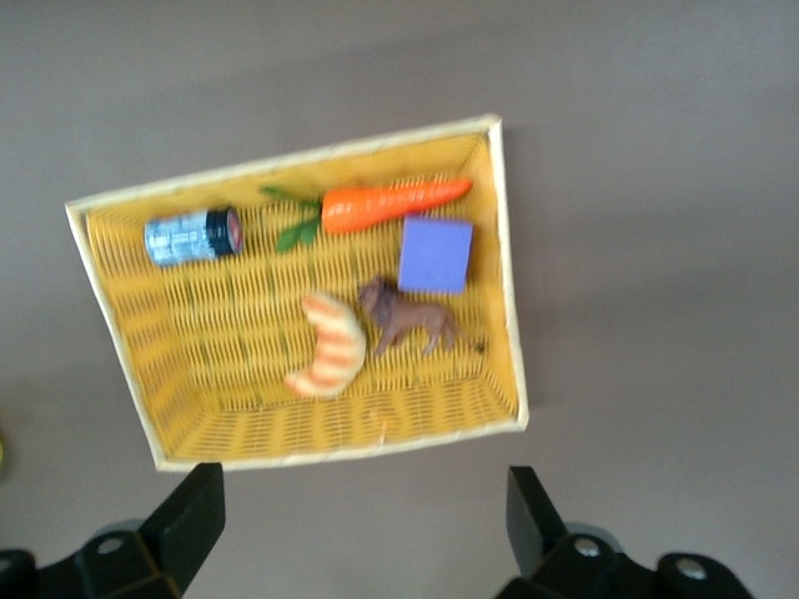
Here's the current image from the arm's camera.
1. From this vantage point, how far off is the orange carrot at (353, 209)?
The orange carrot at (353, 209) sits about 17.6 inches away.
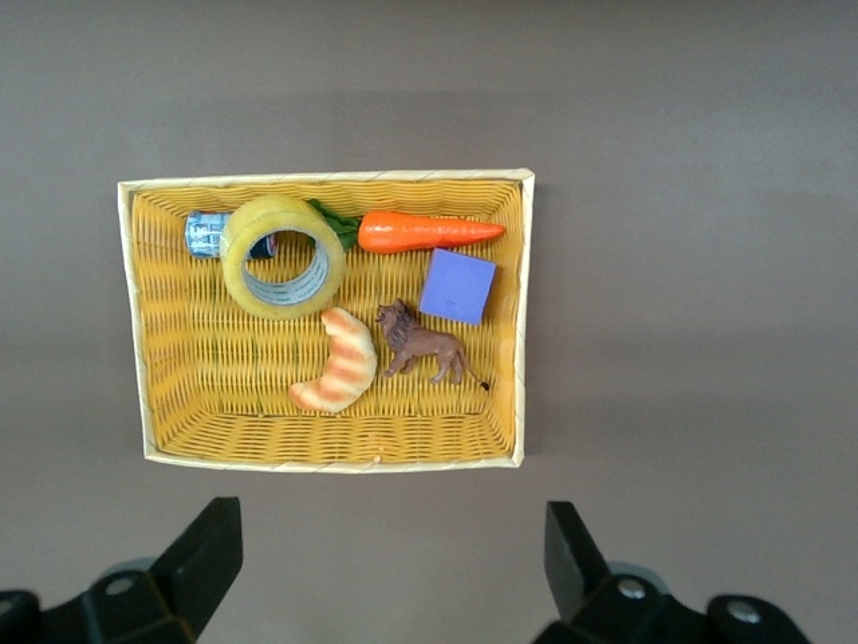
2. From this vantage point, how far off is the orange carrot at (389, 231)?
The orange carrot at (389, 231) sits about 20.2 inches away.
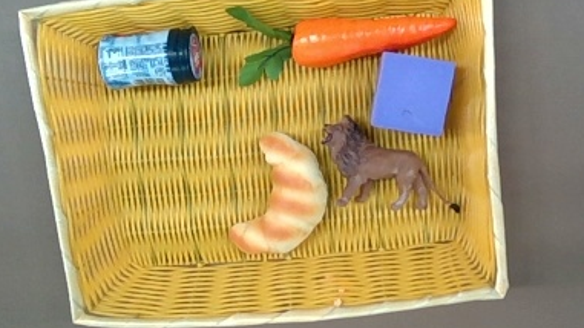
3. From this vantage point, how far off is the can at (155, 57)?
The can at (155, 57) sits about 19.6 inches away.
